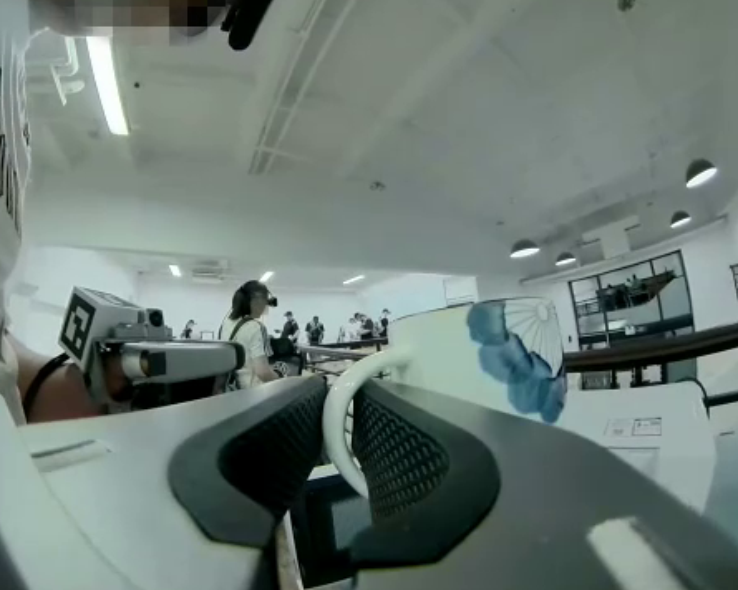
Prompt: Estimate how far the surface at (234, 198) lies from the surface at (481, 251) in the physical scene.
A: 508 cm
B: 839 cm
Response: A

Prompt: Estimate how far the surface at (188, 72) lies from the surface at (509, 239) in the physical scene.
A: 345 cm
B: 688 cm
Response: B

Prompt: Estimate how far the surface at (317, 193) lies from the surface at (158, 145) in the physical scene.
A: 111 cm
B: 229 cm
Response: B

Prompt: Which one is more distant from the lens: the surface at (188, 72) or the surface at (158, 145)?
A: the surface at (188, 72)
B: the surface at (158, 145)
Response: B

